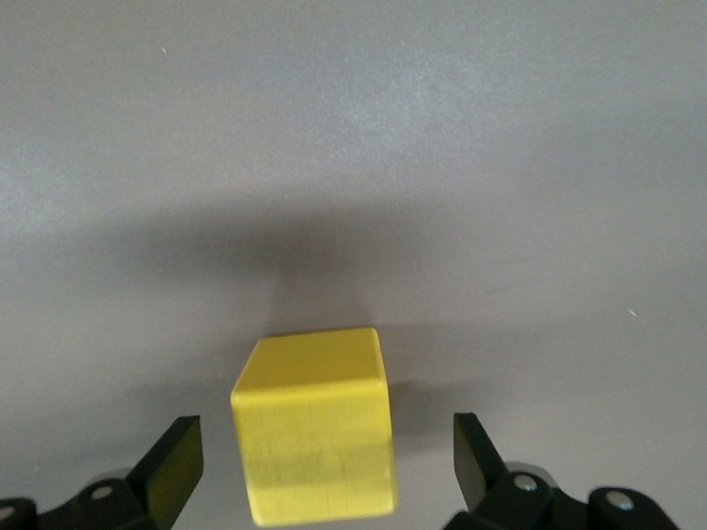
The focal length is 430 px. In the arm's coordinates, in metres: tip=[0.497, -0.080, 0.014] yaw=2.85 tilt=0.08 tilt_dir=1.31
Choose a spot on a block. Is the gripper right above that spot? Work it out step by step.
Block: at (315, 437)
Going straight down, the gripper lands at: (328, 422)
Error right in the picture ≈ -0.002 m
Error up in the picture ≈ 0.013 m (measured in the arm's xy plane; from this camera angle, the point appears below the landing spot)
Picture right, in the arm's axes = (cos(yaw), sin(yaw)) = (cos(2.85), sin(2.85)) = (-0.958, 0.287)
Picture up, in the arm's axes = (-sin(yaw), cos(yaw)) = (-0.287, -0.958)
Move = error right * picture right + error up * picture up = -0.002 * (-0.958, 0.287) + 0.013 * (-0.287, -0.958) = (-0.002, -0.013) m
New position = tip + move = (0.497, -0.080) + (-0.002, -0.013) = (0.495, -0.093) m
Distance to move = sqrt((-0.002)^2 + (-0.013)^2) = 0.013 m
Lined up (within 0.02 m)? 0.013 < 0.02, so yes
